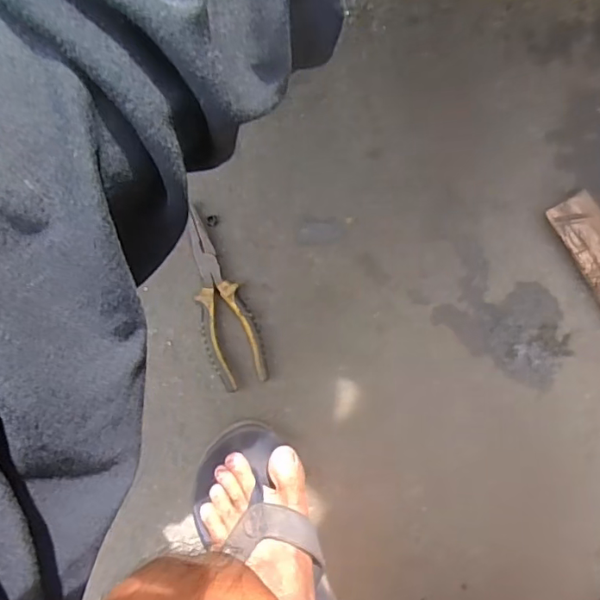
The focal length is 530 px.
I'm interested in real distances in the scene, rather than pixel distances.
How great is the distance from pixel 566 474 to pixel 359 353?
0.786ft

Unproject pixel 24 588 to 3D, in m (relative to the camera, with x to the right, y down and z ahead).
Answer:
(-0.079, 0.083, 0.153)

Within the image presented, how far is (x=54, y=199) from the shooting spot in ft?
0.477

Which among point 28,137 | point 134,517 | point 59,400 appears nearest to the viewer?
point 28,137

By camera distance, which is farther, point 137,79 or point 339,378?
point 339,378

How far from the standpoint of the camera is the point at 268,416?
529 millimetres

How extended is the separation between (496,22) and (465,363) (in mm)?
344

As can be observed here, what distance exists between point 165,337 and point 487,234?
0.345m

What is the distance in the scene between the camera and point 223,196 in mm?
546

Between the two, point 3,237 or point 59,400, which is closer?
point 3,237

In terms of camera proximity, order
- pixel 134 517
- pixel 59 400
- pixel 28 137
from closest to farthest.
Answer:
pixel 28 137
pixel 59 400
pixel 134 517

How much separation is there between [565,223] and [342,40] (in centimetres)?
29.5

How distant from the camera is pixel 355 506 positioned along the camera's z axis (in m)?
0.526

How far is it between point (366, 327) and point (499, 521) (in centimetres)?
23.1

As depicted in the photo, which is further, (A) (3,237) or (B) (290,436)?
(B) (290,436)

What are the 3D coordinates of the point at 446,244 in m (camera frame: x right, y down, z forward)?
(0.146, -0.055, 0.529)

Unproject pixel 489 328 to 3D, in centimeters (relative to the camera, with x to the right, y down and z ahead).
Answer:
(19.0, 2.8, 53.2)

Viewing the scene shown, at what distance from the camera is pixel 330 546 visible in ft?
1.729

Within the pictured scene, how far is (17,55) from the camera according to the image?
0.133 meters

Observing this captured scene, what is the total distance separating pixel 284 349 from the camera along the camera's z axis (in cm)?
52.8

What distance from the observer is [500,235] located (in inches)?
21.09

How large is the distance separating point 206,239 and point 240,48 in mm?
375

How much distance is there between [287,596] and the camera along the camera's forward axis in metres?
0.452
